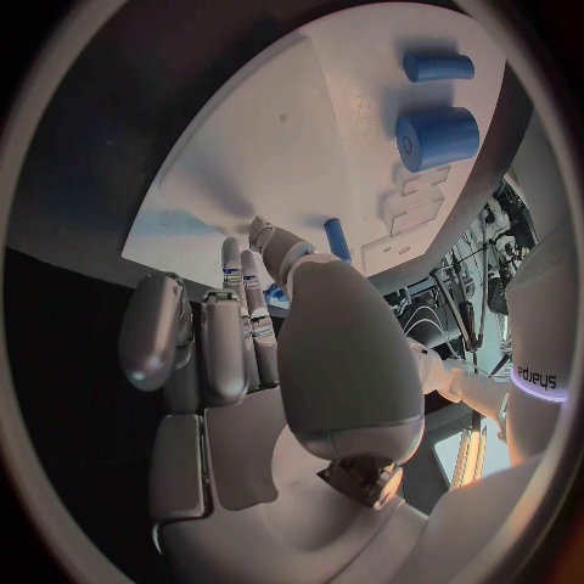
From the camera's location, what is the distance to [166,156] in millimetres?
72

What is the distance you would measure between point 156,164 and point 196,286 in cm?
19.3

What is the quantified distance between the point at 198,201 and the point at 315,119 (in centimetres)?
9.1

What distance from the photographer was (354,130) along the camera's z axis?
0.279 feet

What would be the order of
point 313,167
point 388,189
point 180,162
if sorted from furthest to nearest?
point 388,189
point 313,167
point 180,162

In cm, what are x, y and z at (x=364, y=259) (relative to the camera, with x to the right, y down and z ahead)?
(13.3, -4.4, 26.6)

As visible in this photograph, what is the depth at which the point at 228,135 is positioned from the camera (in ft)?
0.236

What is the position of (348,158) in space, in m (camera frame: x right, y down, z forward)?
(0.046, -0.081, 0.104)

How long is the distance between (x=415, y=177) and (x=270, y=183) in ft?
0.429

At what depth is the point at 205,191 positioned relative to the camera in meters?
0.098

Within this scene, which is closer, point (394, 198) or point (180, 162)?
point (180, 162)

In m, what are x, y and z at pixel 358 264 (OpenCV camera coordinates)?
(0.128, -0.039, 0.280)

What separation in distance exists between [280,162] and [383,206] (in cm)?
12.8

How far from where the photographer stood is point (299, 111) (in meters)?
0.071

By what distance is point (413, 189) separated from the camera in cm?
11.8

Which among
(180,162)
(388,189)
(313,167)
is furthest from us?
(388,189)

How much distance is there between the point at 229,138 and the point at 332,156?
0.233 ft

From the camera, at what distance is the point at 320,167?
106 mm

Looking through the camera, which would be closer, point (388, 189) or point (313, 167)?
point (313, 167)

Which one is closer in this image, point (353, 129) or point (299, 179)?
point (353, 129)

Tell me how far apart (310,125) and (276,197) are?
0.172ft

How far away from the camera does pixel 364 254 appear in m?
0.250

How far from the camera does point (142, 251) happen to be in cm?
14.4
